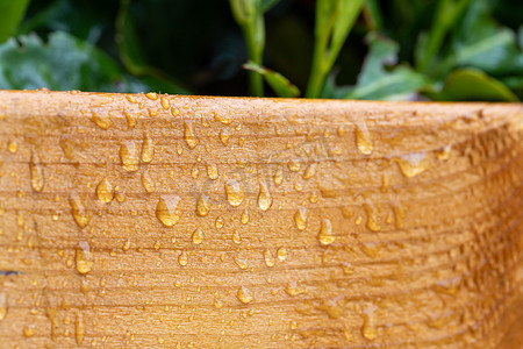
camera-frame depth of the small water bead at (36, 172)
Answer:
About 13.6 centimeters
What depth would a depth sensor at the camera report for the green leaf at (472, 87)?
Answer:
About 19.9 centimeters
